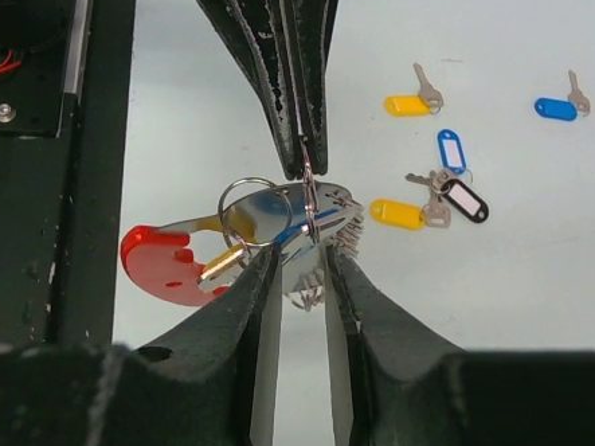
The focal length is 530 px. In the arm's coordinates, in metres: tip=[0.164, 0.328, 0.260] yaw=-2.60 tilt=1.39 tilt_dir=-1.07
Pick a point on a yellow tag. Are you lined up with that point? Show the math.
Yellow tag: pixel (398, 105)
Where the gripper would land, going straight down: (224, 386)
Gap right in the image ~ 0.141 m
Gap up in the image ~ 0.252 m
Image right, in the arm's axes = (cos(yaw), sin(yaw)) = (cos(-2.60), sin(-2.60)) = (-0.857, -0.516)
Image up, in the arm's axes = (-sin(yaw), cos(yaw)) = (0.516, -0.857)
Move = gap right * image right + gap up * image up = 0.141 * (-0.857, -0.516) + 0.252 * (0.516, -0.857) = (0.009, -0.289) m
New position = tip + move = (0.164, 0.328) + (0.009, -0.289) = (0.173, 0.039) m
Length of the move = sqrt(0.009**2 + (-0.289)**2) = 0.289 m
Lined up (within 0.02 m)? 0.289 >= 0.02, so no
